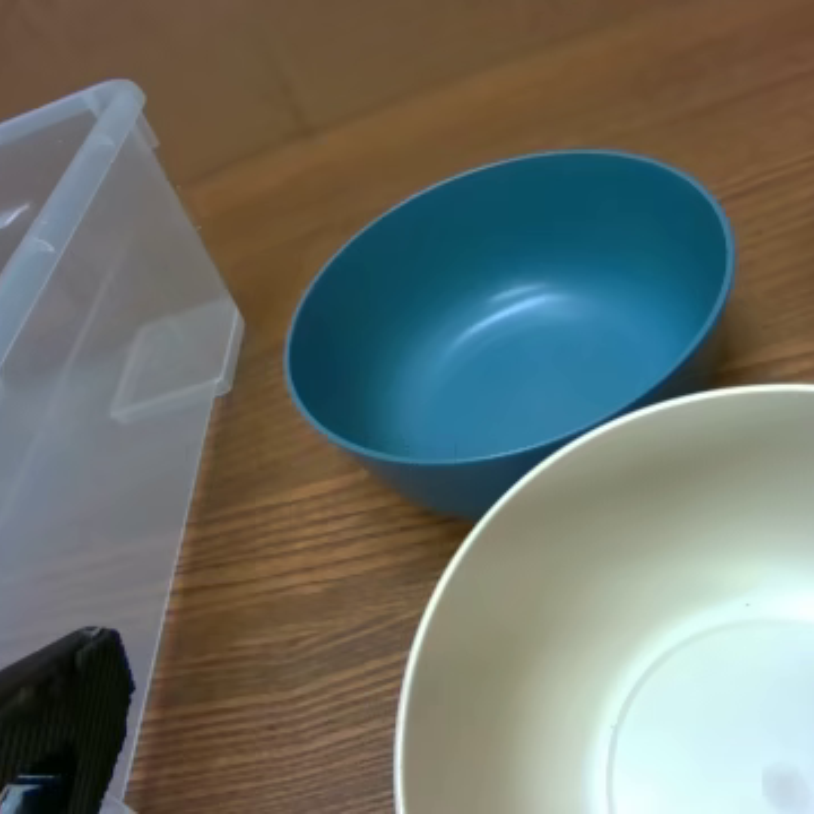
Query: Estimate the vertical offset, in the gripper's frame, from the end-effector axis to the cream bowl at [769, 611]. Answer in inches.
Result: down: 2.9
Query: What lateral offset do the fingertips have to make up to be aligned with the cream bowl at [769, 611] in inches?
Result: right: 3.5
